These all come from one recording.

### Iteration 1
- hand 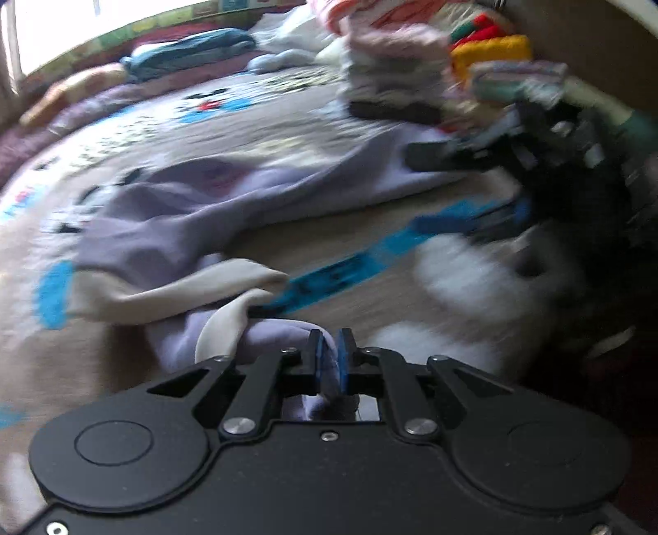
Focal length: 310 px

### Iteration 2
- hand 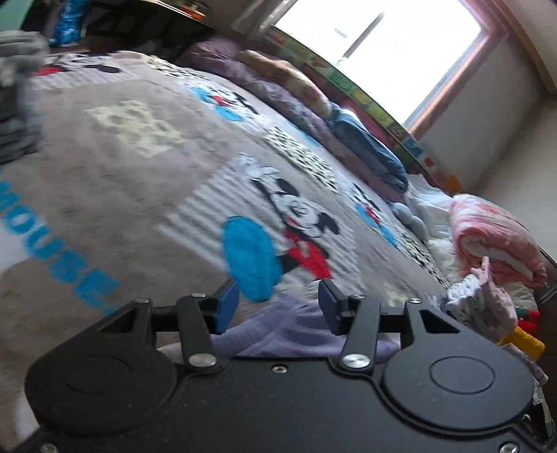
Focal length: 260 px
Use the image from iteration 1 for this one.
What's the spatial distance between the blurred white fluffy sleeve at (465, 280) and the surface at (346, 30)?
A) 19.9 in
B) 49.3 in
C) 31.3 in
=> A)
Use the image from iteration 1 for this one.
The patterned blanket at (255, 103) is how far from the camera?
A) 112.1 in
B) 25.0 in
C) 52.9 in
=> B)

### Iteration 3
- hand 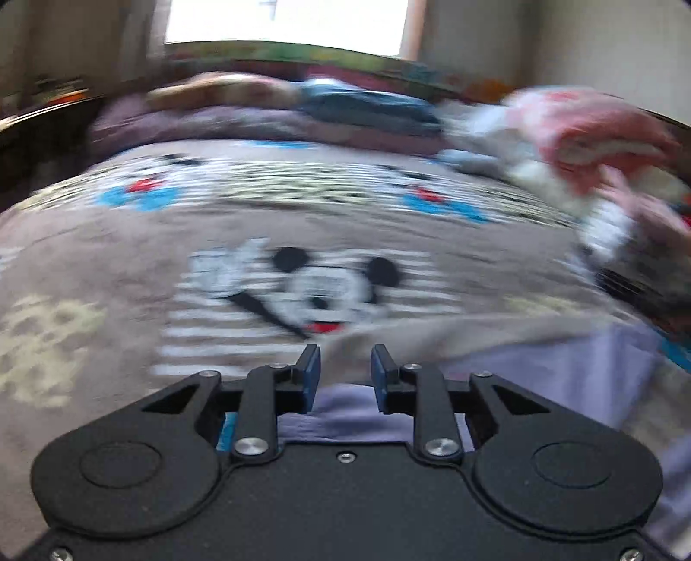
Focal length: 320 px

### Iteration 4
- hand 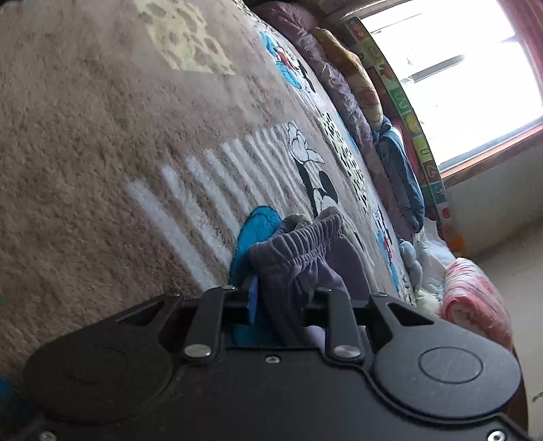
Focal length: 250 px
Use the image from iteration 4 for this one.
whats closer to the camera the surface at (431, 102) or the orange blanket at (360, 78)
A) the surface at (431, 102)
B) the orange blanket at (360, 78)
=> B)
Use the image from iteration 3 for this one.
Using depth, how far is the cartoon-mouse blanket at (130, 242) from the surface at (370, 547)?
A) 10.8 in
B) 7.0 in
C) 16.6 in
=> C)

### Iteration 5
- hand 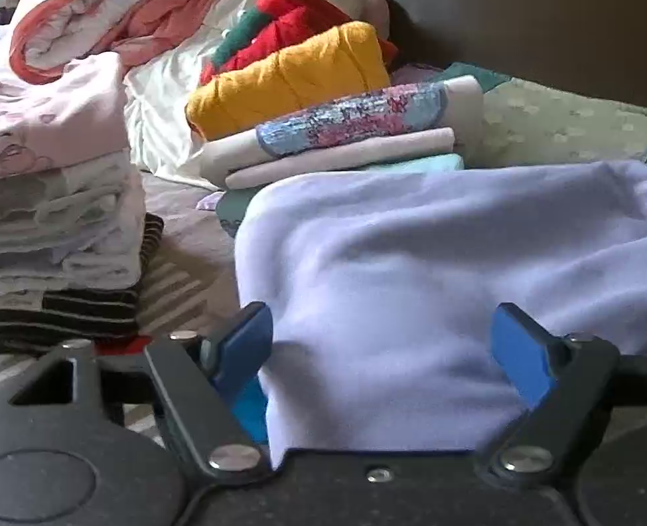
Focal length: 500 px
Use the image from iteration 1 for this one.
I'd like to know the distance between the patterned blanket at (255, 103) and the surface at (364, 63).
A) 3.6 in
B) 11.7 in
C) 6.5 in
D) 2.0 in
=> B)
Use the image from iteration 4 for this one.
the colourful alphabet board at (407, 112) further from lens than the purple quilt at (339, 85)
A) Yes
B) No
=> A)
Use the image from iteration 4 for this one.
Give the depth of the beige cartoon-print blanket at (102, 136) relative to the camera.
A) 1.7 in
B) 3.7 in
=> B)
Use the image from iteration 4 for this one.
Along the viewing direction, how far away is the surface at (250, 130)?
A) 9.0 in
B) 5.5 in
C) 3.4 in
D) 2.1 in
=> A)
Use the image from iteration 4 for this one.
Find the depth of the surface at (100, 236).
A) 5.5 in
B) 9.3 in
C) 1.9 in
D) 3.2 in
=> D)
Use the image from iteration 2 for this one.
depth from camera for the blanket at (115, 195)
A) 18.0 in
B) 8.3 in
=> B)
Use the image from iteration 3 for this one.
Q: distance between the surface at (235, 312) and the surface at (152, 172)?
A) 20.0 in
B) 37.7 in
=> A)
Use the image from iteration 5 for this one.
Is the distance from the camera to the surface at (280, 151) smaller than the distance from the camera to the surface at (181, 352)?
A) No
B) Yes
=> A)
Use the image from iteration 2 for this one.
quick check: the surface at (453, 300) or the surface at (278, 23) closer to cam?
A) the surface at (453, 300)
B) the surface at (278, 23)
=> A)
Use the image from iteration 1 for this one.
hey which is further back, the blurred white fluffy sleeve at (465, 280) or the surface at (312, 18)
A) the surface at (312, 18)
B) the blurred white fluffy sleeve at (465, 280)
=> A)
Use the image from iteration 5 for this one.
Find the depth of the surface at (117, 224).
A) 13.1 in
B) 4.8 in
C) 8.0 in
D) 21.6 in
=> A)
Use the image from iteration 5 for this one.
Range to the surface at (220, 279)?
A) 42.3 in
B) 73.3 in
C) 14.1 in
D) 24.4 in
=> C)
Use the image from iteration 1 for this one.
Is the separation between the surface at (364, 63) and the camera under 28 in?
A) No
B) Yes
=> B)
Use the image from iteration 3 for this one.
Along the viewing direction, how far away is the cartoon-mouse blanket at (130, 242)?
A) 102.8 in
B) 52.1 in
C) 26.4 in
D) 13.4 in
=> D)
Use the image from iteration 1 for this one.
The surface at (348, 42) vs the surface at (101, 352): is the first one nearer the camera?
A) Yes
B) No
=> B)
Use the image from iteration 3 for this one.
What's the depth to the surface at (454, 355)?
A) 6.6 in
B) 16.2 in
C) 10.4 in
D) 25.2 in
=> C)
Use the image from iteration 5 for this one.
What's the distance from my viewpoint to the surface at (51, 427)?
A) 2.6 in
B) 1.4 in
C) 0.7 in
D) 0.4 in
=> A)
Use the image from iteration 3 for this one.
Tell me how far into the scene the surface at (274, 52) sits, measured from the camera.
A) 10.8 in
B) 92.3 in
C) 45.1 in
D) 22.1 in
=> C)
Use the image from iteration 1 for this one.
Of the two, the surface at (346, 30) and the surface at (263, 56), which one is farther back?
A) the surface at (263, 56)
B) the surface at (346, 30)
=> A)
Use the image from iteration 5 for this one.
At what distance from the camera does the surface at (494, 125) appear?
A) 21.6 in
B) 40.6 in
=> A)
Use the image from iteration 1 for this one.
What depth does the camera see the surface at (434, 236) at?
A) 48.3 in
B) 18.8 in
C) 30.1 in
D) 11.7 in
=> D)
